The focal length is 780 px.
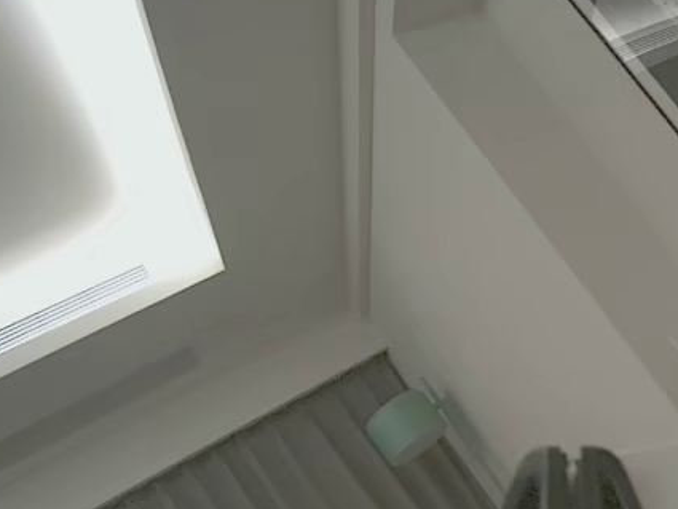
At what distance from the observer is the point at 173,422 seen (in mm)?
3632

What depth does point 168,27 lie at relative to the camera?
2.260 metres

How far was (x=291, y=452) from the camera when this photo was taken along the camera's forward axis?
360.3cm

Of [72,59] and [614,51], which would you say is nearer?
[614,51]

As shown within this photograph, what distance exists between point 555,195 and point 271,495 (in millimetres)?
2123

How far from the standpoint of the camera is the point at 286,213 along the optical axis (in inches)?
121.19

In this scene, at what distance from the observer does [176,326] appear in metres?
3.316

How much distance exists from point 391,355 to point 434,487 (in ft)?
2.222

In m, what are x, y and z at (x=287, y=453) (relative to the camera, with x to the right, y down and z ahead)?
(-0.238, 0.892, 3.603)

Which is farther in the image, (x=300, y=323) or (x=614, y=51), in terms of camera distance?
(x=300, y=323)

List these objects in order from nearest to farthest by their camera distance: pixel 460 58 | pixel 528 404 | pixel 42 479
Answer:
1. pixel 460 58
2. pixel 528 404
3. pixel 42 479

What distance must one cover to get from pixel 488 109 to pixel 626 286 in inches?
23.75

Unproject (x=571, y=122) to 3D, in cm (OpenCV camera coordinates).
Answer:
(61.1, -36.2, 209.2)

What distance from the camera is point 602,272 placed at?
6.086 feet

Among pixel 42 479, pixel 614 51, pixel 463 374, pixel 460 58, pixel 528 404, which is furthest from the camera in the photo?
pixel 42 479

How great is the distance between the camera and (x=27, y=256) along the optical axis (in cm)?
281.8

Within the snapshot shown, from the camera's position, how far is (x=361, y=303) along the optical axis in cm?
375.3

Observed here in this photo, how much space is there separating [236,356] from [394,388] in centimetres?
71.4

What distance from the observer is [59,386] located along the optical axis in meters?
3.214

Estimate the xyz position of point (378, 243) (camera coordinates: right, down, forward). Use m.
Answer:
(0.156, -0.044, 3.149)

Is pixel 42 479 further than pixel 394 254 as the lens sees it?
Yes

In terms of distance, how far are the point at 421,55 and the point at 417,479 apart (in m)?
2.021

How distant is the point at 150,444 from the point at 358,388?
2.999ft
